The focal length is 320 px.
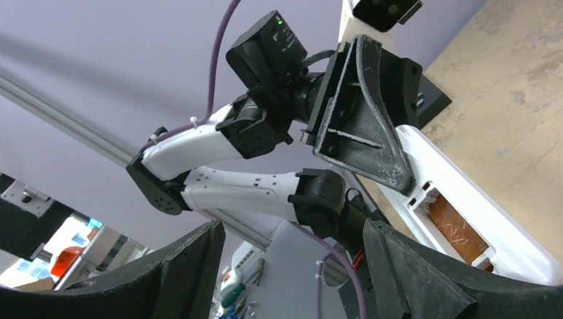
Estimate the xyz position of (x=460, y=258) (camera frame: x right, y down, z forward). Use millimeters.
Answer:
(99, 55, 168)

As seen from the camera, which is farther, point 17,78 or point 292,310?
point 17,78

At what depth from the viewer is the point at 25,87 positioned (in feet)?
2.197

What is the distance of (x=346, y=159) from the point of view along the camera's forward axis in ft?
0.791

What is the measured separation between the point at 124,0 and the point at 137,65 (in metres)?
0.120

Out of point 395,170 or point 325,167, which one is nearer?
point 395,170

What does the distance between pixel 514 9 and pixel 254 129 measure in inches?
21.29

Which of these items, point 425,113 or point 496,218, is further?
point 425,113

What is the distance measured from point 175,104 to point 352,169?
56.3 centimetres

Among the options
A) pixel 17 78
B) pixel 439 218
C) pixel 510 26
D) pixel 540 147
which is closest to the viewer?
pixel 439 218

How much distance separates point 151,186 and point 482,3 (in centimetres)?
76.8

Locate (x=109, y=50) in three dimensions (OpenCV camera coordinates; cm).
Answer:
(-34.5, -21.9, 65.4)

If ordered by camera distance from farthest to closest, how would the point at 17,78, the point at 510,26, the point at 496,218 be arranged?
the point at 17,78 > the point at 510,26 > the point at 496,218

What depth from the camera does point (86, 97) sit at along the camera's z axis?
2.245ft

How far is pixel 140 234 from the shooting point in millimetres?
836

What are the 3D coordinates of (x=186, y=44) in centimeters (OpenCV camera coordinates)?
(-19.4, -23.4, 65.8)

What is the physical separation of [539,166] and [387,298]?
0.354m

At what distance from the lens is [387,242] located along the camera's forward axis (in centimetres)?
10.6

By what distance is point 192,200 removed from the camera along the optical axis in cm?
52.7

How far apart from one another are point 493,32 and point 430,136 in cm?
23.3

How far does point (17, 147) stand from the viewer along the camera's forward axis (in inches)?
28.73

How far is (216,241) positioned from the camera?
131mm

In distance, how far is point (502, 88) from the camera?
46.3cm
